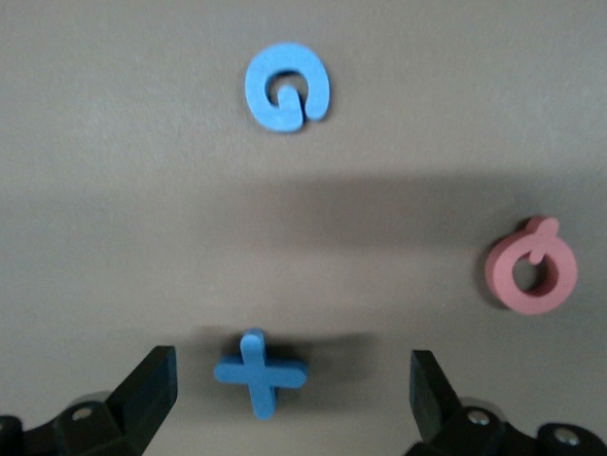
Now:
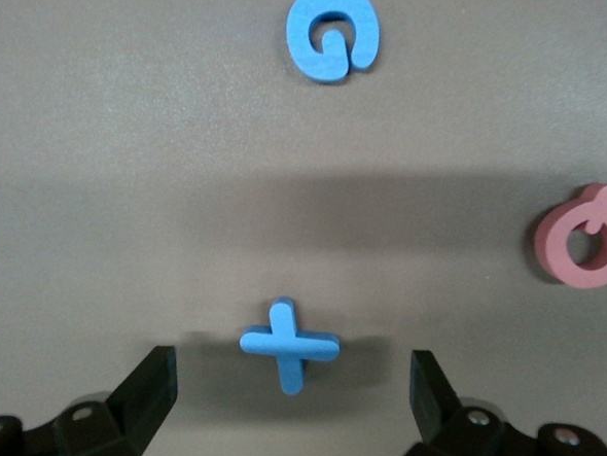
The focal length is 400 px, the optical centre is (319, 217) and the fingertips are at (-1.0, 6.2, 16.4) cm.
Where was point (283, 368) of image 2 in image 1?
[255, 396]
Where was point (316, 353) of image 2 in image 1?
[285, 380]
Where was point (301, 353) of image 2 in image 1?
[272, 381]
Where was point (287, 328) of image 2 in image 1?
[257, 359]
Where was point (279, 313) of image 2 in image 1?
[249, 345]
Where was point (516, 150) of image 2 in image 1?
[464, 187]
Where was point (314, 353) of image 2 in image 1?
[283, 380]
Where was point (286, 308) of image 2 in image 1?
[256, 339]
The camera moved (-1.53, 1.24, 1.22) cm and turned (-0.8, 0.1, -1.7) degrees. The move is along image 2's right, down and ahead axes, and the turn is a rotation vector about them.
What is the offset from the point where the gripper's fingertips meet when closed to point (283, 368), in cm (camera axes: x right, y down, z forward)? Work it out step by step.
Match in image 1: (255, 396)
Lens distortion: small
Without the rotation = (255, 396) rotated by (0.8, -0.1, 1.7) degrees = (250, 387)
Disparity in x = 250 - 283 = -33 px
Pixels from centre = 250 - 319 = -69 px
Depth = (focal length · move right - pixels from centre · move ahead) / disparity = (400 · (-1.53) - (-69) · 1.22) / (-33) = (-612 - (-84.18)) / (-33) = -527.82 / (-33) = 16.0 cm
Right of the camera = (x - centre x) · depth / focal length = (283 - 319) · 16.0 / 400 = -1.4 cm
Down from the camera = (y - centre y) · depth / focal length = (368 - 217) · 16.0 / 400 = 6.0 cm
From the fingertips = (right, down, depth) - fingertips = (-1.4, 6.0, 16.0) - (-1.0, 6.2, 16.4) = (-0.4, -0.2, -0.4) cm
Between the fingers? yes
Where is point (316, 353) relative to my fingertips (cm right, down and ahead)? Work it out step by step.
Match in image 1: (285, 380)
Lens distortion: small
Without the rotation = (285, 380) rotated by (0.8, -0.1, 1.7) degrees = (280, 372)
Disparity in x = 280 - 316 = -36 px
Pixels from centre = 280 - 319 = -39 px
Depth = (focal length · move right - pixels from centre · move ahead) / disparity = (400 · (-1.53) - (-39) · 1.22) / (-36) = (-612 - (-47.58)) / (-36) = -564.42 / (-36) = 15.7 cm
Right of the camera = (x - centre x) · depth / focal length = (316 - 319) · 15.7 / 400 = -0.1 cm
Down from the camera = (y - centre y) · depth / focal length = (353 - 217) · 15.7 / 400 = 5.3 cm
From the fingertips = (right, down, depth) - fingertips = (-0.1, 5.3, 15.7) - (-1.0, 6.2, 16.4) = (0.9, -0.9, -0.7) cm
Between the fingers? yes
